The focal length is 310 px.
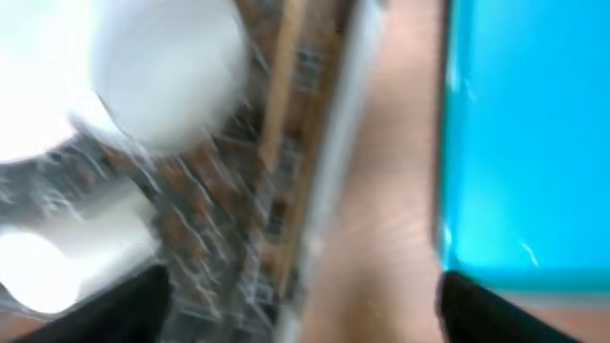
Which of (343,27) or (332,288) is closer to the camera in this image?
(343,27)

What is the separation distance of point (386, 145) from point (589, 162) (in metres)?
0.157

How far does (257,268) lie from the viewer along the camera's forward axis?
315mm

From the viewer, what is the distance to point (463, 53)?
0.730ft

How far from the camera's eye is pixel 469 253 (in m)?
0.283

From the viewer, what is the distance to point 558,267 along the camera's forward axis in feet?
0.905

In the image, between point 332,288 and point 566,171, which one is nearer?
point 566,171

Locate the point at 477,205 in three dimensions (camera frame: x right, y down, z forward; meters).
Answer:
(0.147, 0.028, 0.264)

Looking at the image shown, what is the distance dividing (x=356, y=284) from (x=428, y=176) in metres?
0.132

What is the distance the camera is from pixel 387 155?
26.1cm

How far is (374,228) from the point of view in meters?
0.288

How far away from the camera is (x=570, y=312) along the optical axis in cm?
29.3

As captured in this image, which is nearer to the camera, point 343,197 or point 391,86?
point 391,86

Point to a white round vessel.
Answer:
[168, 77]

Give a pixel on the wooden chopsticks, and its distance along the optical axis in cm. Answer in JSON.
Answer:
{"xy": [275, 118], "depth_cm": 25.7}

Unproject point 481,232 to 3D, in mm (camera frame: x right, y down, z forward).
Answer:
(156, 53, 273)

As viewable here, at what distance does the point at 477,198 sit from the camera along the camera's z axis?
26.2 centimetres

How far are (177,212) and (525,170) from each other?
308 mm

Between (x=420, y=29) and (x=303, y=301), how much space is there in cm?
27.8
